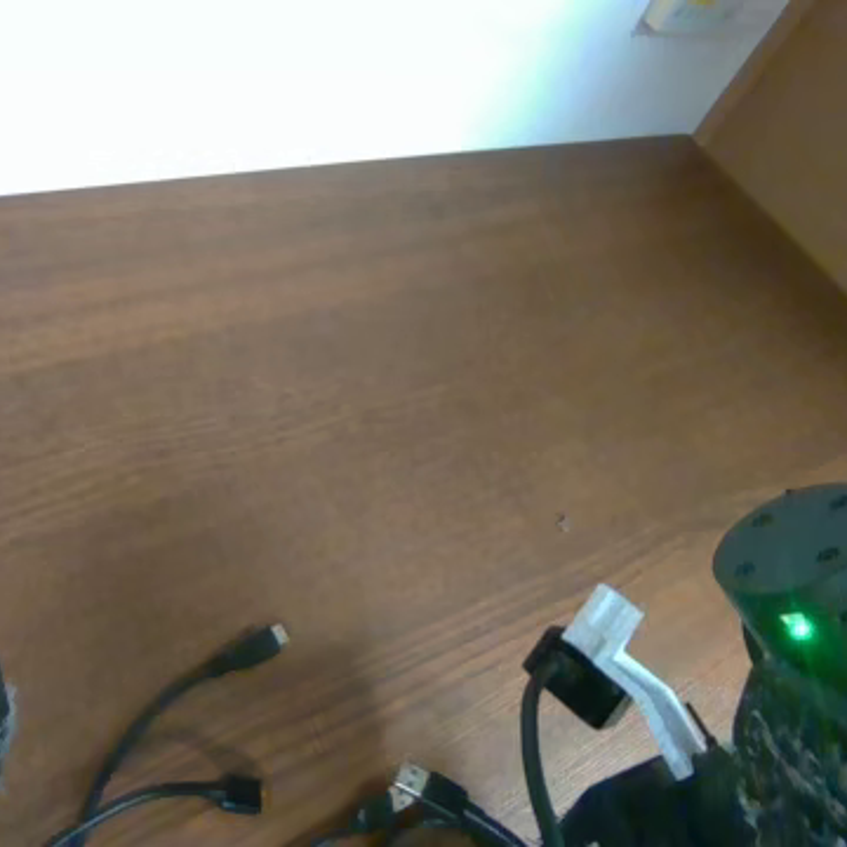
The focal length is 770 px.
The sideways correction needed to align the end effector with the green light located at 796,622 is 127mm right.
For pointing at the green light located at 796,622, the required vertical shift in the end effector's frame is down.
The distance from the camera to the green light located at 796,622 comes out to 234mm.
